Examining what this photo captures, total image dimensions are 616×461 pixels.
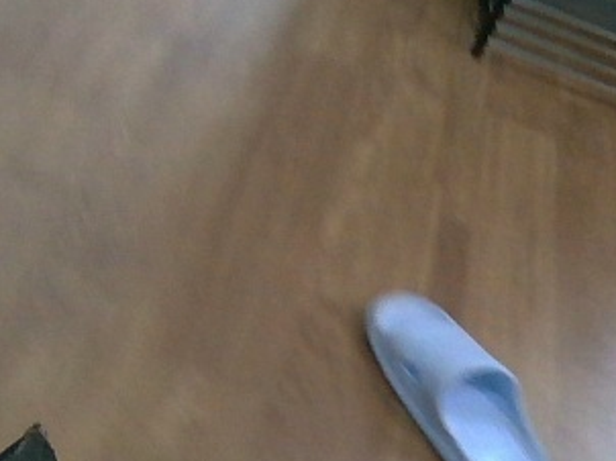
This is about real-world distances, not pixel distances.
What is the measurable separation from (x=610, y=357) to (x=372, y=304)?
0.269 metres

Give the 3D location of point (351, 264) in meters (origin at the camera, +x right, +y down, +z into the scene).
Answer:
(0.046, 0.036, 0.848)

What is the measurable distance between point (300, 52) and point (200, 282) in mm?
412

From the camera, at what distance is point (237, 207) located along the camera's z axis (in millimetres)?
859

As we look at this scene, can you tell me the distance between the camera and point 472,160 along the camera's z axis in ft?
3.356

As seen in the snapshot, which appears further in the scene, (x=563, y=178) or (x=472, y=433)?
(x=563, y=178)

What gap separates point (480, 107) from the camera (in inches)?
43.51

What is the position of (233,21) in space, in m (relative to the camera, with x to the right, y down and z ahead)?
(-0.095, -0.267, 1.067)

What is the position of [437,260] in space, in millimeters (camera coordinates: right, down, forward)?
(141, 33, 888)

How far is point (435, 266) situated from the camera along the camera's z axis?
0.879m

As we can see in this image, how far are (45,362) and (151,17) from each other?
0.509 m

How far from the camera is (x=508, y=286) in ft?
2.911

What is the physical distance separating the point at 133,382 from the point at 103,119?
331 mm

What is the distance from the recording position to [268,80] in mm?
1012

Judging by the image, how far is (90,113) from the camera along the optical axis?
2.919 feet

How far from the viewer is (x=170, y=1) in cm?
105.6

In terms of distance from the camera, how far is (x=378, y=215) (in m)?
0.910

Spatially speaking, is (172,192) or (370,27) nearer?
(172,192)

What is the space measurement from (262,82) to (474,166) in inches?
11.03

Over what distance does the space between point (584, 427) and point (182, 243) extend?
0.434m
